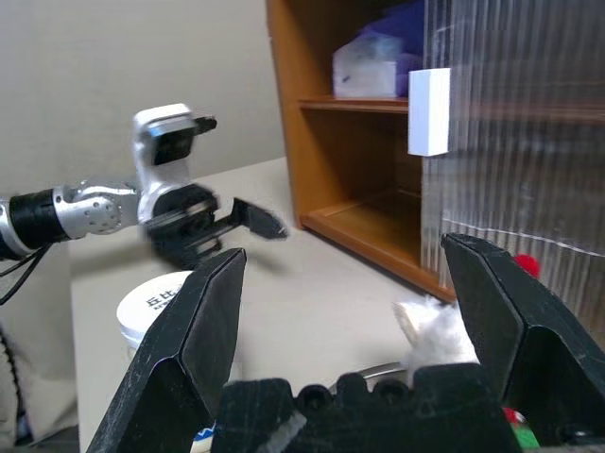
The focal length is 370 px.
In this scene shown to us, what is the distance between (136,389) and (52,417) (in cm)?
126.8

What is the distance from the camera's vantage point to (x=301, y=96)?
16.66 inches

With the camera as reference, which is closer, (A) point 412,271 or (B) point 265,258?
(A) point 412,271

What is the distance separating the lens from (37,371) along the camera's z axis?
999mm

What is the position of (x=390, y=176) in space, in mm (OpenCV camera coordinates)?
(131, -71, 535)

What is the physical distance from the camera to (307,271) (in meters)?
0.38

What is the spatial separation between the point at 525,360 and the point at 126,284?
1.192 feet

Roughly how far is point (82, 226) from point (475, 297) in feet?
1.26

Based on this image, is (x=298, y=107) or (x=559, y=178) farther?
(x=298, y=107)

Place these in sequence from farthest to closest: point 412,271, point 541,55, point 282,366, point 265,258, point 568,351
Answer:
point 265,258 → point 412,271 → point 282,366 → point 541,55 → point 568,351

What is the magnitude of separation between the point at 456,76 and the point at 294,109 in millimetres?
217

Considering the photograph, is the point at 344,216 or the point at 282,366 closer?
the point at 282,366

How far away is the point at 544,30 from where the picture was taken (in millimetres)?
200

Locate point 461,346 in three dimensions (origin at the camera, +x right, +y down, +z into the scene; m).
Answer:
(0.068, 0.050, 0.154)

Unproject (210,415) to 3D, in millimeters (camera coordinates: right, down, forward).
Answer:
(-18, 38, 74)

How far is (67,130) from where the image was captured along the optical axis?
2.859 feet

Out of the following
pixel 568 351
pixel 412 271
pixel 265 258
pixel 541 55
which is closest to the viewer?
pixel 568 351

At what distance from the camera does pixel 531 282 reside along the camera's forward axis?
76 millimetres

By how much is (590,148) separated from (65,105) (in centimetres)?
98.8

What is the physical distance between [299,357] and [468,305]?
18.7 centimetres

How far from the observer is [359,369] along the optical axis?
0.806 ft

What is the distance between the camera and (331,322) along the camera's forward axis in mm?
298

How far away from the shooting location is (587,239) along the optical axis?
8.05 inches
